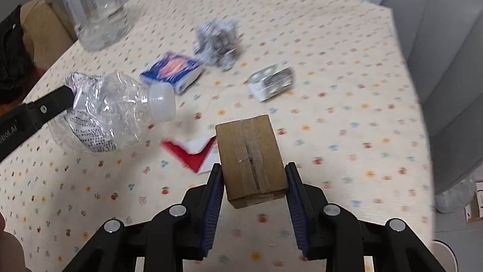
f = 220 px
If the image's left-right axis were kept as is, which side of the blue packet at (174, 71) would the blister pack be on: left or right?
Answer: right
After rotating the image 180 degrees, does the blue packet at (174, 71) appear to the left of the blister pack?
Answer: no
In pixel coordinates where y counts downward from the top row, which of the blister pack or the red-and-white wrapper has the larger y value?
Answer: the red-and-white wrapper
